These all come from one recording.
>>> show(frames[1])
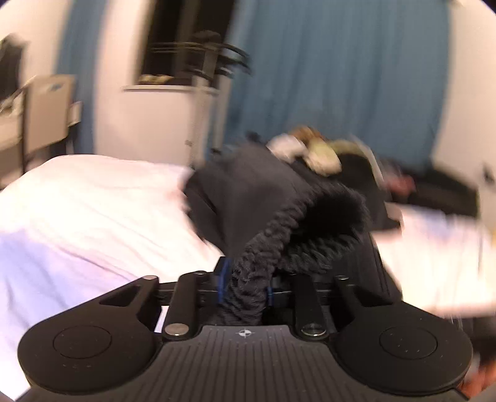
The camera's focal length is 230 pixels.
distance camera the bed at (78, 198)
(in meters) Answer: 0.35 meters or so.
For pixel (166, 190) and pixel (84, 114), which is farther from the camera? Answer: Pixel (84, 114) is further away.
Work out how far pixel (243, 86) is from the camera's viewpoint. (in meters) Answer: About 1.27 meters.
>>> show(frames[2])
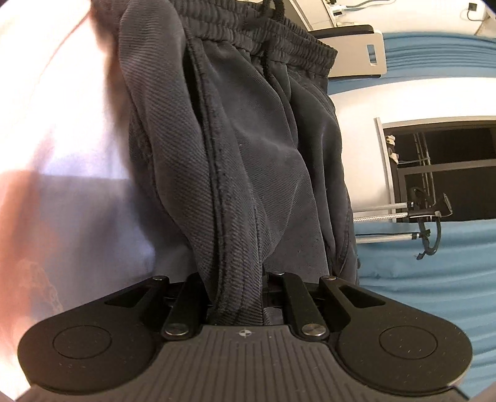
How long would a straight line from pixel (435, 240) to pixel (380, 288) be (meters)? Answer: It comes to 0.52 meters.
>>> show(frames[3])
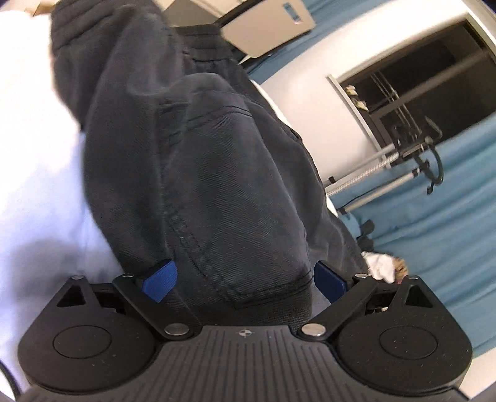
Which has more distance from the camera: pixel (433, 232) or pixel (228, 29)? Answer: It would be pixel (433, 232).
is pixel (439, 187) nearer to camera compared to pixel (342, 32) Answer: yes
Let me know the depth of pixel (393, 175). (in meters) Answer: About 1.04 meters from the camera.
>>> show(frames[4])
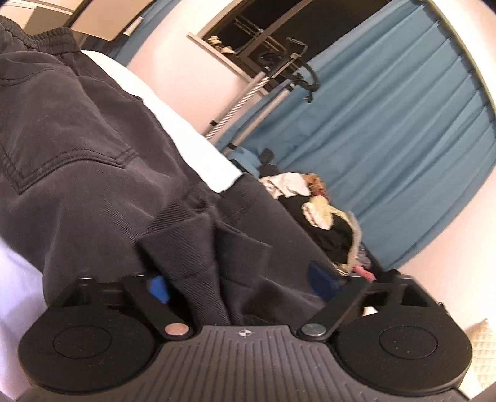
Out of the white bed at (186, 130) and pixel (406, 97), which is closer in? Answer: The white bed at (186, 130) is the nearer one.
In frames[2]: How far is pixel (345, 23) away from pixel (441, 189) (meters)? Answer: Approximately 1.28 meters.
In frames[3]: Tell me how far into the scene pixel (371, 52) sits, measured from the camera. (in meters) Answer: Its depth is about 1.09 meters.
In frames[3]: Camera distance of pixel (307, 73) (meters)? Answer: Close to 1.35 meters.
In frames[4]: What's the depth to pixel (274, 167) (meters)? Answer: I'd estimate 1.34 meters.
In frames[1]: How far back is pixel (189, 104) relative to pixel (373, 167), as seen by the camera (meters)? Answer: Depth difference is 0.31 meters.
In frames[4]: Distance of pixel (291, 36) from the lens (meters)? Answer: The depth is 1.23 meters.
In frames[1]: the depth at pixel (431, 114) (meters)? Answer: 1.23 meters from the camera.
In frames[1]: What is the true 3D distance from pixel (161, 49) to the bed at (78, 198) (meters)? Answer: It comes to 1.52 meters.
